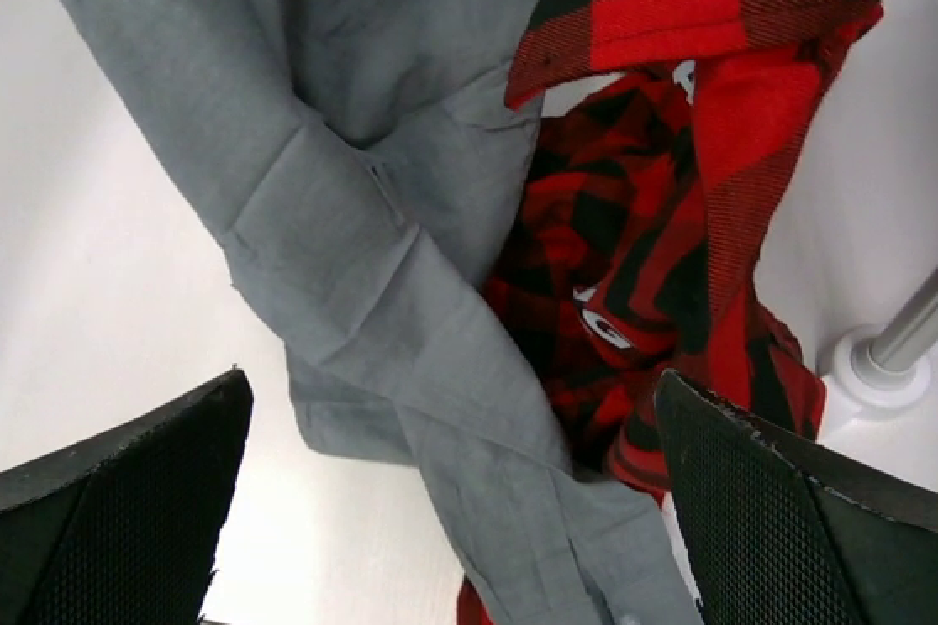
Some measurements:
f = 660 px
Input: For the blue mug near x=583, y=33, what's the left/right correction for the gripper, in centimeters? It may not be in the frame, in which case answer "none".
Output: none
